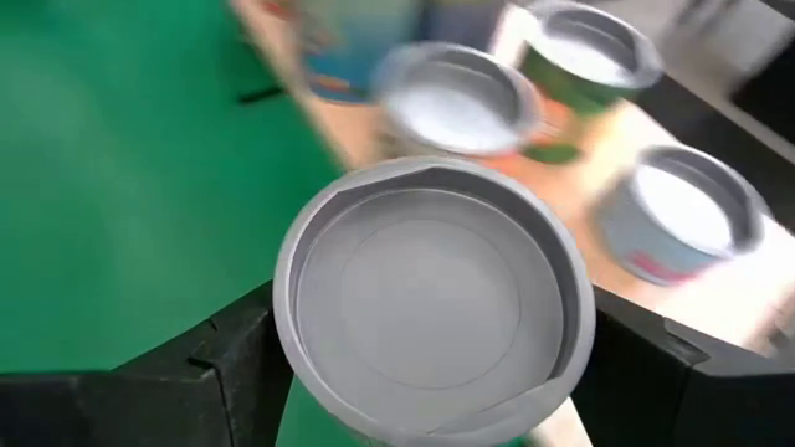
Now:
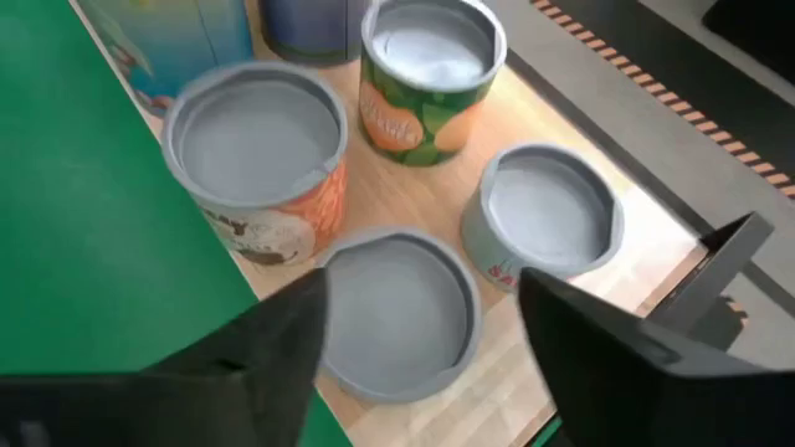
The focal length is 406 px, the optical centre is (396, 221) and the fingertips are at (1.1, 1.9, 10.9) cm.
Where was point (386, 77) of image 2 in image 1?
[553, 68]
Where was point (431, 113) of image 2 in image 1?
[585, 105]
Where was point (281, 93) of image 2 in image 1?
[467, 76]
